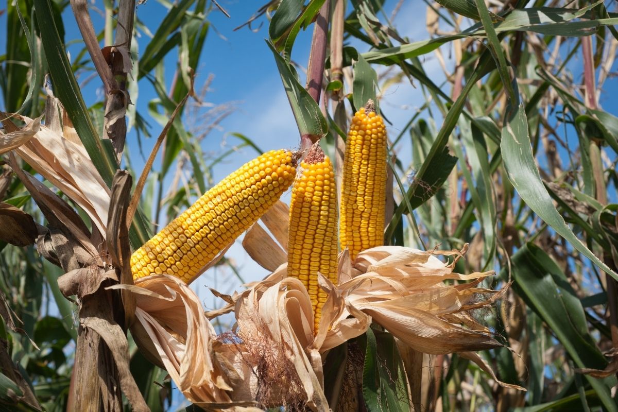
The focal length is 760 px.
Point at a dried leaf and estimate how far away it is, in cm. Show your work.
Location: (121, 237)
Edges: (117, 170), (126, 325)
Size in pixels = √((126 − 117)² + (325 − 170)²) = 155 px
Actual size ≈ 13.4 cm
Depth = focal length × actual size / size in pixels = 760 × 13.4 / 155 = 65.7 cm
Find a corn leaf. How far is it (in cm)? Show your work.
Location: (299, 100)
Edges: (269, 42), (319, 136)
Size in pixels = √((319 − 269)² + (136 − 42)²) = 106 px
Actual size ≈ 10.9 cm
Depth = focal length × actual size / size in pixels = 760 × 10.9 / 106 = 78.2 cm
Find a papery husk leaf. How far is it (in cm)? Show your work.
Location: (427, 329)
Edges: (362, 309), (501, 345)
Size in pixels = √((501 − 362)² + (345 − 309)²) = 144 px
Actual size ≈ 13.7 cm
Depth = focal length × actual size / size in pixels = 760 × 13.7 / 144 = 72.3 cm
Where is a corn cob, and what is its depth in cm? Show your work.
Location: (313, 228)
Edges: (315, 328), (317, 144)
Size in pixels = √((317 − 315)² + (328 − 144)²) = 184 px
Actual size ≈ 17.8 cm
Depth = focal length × actual size / size in pixels = 760 × 17.8 / 184 = 73.5 cm
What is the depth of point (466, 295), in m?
0.752
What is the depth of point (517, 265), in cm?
100.1
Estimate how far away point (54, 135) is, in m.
0.739
